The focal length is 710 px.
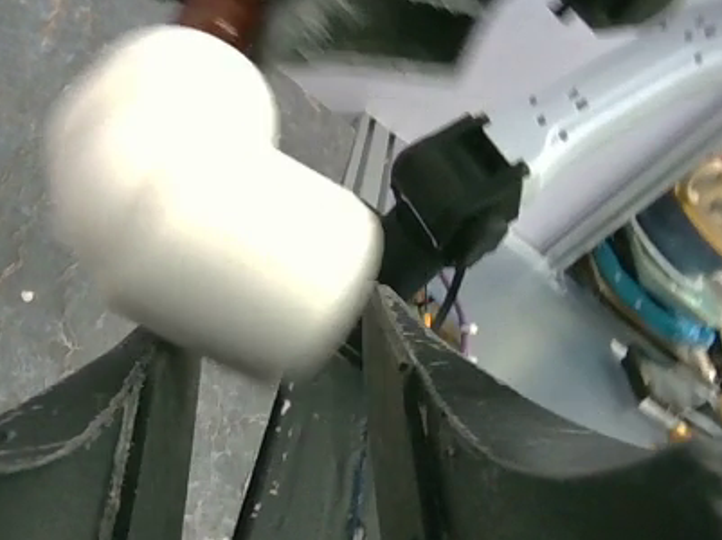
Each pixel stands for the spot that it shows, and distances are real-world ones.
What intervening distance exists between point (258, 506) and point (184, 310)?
0.939 feet

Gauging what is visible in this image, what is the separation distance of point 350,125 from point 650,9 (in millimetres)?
475

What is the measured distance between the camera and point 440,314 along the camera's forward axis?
22.57 inches

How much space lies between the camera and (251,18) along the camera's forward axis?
0.168 metres

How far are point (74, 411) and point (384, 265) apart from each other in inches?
17.95

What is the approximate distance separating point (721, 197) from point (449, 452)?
34.10 inches

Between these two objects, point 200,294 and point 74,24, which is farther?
point 74,24

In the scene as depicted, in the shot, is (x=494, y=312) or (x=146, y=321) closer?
(x=146, y=321)

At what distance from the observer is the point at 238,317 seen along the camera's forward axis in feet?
0.347

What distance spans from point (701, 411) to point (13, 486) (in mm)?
961

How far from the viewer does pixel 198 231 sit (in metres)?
0.103

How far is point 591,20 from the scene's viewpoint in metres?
0.331

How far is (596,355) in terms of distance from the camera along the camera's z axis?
799mm

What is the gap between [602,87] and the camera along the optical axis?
0.494 meters

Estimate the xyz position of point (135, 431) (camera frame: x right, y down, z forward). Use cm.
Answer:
(-2.6, 1.9, 8.2)

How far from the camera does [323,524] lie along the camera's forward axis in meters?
0.388

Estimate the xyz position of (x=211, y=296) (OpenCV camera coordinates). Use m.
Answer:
(-0.022, 0.004, 0.105)

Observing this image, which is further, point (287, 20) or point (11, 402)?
point (11, 402)

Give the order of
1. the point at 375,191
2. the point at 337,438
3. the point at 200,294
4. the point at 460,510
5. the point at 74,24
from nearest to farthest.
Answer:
the point at 460,510, the point at 200,294, the point at 337,438, the point at 74,24, the point at 375,191

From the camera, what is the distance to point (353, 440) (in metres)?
0.446

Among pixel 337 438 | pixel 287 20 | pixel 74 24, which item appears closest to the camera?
pixel 287 20

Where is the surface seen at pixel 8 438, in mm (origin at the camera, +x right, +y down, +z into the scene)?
(-37, 18, 72)

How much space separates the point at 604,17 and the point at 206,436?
284 millimetres
